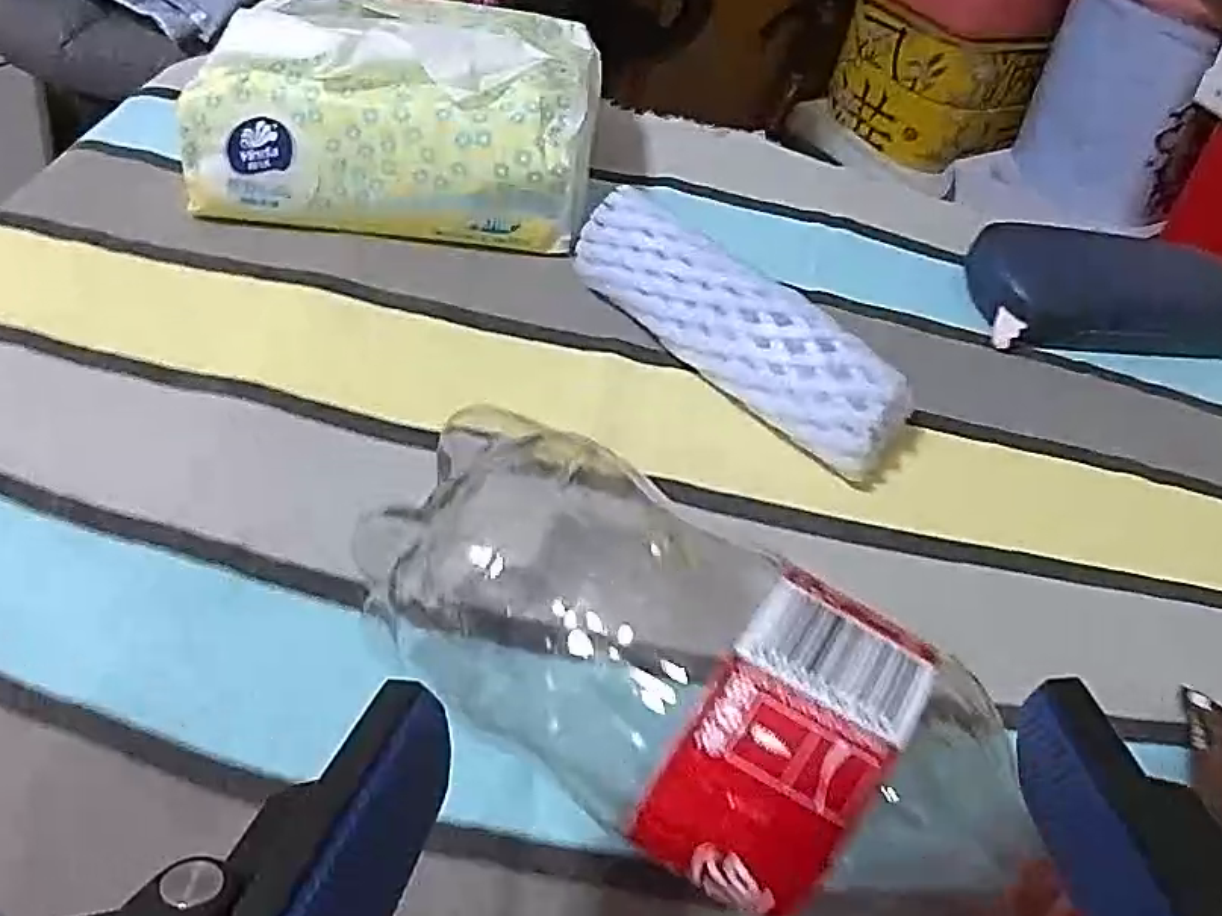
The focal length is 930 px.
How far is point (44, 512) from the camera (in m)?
0.178
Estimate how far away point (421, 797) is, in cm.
10.0
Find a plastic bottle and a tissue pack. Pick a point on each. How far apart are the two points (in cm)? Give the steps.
Plastic bottle: pixel (570, 615), depth ≈ 14.2 cm
Tissue pack: pixel (335, 109), depth ≈ 24.6 cm
Gap in the image plane ≈ 15.7 cm
Depth gap = 24.6 − 14.2 = 10.4 cm
Distance = √(gap in the image plane² + depth gap²) = √(15.7² + 10.4²) = 18.8 cm
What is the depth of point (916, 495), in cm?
26.0
